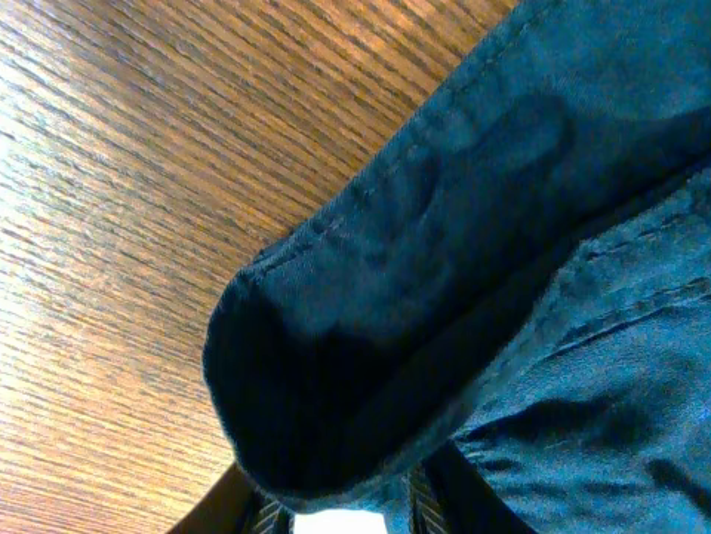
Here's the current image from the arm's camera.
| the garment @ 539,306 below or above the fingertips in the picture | Above |
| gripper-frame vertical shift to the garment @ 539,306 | Up 30 millimeters |
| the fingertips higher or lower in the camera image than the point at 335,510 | Higher |
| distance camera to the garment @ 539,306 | 83 millimeters |
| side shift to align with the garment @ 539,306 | Right 33 millimeters |
